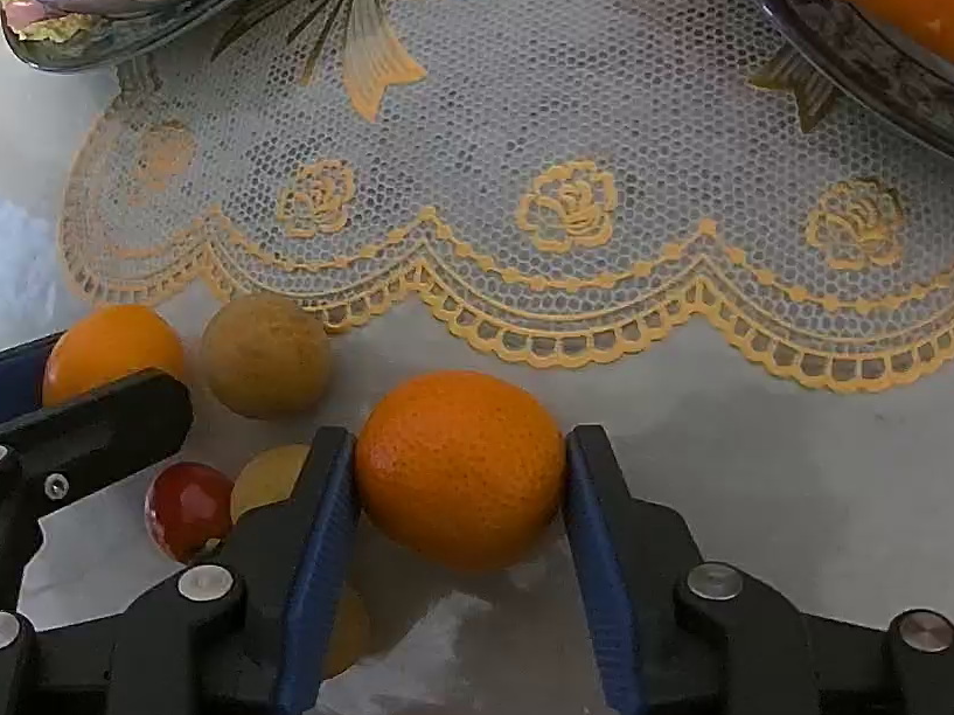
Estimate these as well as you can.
Operator: Using screen coordinates where y increases downward, is the dy needed to move a cursor from the small red fruit @ <190, 507> to the brownish round fruit @ <266, 355> negative or positive?
Robot: Negative
Operator: Suppose the small red fruit @ <190, 507> moved straight down the image without any sideways drift. Would it end up in the right half of the frame?
Robot: No
Operator: To bring the brownish round fruit @ <266, 355> to the middle of the view, should the image content be dragged right or left?
Robot: Right
